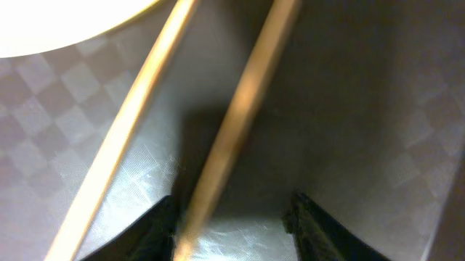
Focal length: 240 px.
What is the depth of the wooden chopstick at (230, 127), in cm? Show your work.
True span ≈ 1.0 cm
Edge pixels: (222, 124), (245, 134)
Span in the image = sqrt((245 - 222)^2 + (134 - 124)^2) = 25 px
Distance from the camera = focal length * true span / span in the image = 240 * 1.0 / 25 = 9.6 cm
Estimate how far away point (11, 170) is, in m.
0.10
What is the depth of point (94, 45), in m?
0.09
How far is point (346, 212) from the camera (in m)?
0.10
